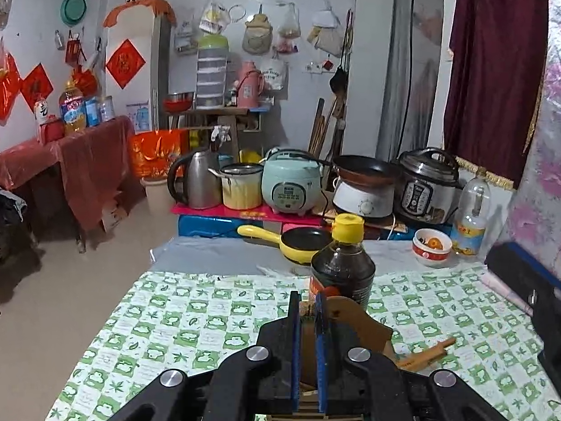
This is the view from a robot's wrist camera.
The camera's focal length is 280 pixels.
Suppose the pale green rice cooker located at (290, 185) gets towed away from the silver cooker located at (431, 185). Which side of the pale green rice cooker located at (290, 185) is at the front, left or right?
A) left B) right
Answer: A)
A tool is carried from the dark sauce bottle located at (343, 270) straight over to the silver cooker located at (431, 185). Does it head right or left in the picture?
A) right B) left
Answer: A)
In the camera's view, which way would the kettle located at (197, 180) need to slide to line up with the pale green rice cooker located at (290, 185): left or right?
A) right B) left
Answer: A)
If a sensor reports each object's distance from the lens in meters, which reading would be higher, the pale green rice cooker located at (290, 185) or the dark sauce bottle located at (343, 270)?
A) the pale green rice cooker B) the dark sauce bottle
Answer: A)
